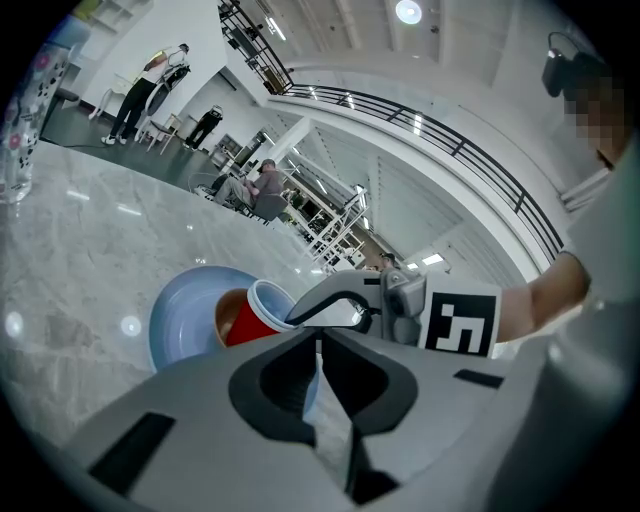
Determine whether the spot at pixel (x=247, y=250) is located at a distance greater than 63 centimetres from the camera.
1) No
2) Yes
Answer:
1
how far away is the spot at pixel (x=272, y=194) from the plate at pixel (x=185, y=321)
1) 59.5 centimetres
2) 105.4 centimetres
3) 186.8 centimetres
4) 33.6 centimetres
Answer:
3
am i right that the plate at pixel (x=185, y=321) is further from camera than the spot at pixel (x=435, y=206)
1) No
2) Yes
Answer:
1
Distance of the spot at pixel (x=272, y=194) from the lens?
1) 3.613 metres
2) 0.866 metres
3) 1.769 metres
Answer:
3
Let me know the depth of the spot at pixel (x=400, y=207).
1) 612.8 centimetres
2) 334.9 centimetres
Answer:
2
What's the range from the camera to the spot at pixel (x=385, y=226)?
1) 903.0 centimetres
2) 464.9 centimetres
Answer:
2
